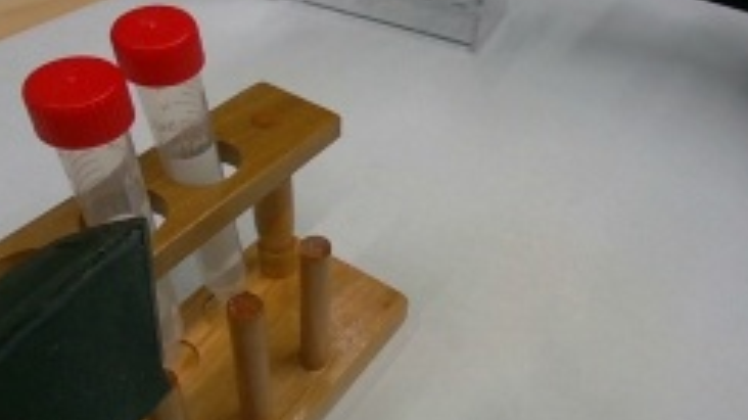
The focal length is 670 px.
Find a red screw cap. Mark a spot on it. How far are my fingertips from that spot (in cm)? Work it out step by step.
Where the fingertips would meet: pixel (470, 266), depth: about 11.4 cm
Red screw cap: pixel (154, 29), depth: about 16.1 cm
Ahead = object depth - fingertip depth = 16.1 - 11.4 = 4.7 cm
Right of the fingertips: about -7.3 cm
Down from the fingertips: about -5.4 cm
Total distance = sqrt(ahead^2 + right^2 + down^2) = sqrt(4.7^2 + (-7.3)^2 + (-5.4)^2) = 10.2 cm
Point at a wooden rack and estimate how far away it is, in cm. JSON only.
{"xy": [277, 130], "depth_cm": 21.3}
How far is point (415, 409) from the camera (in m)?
0.240
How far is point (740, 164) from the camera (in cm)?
36.8
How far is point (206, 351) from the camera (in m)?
0.232
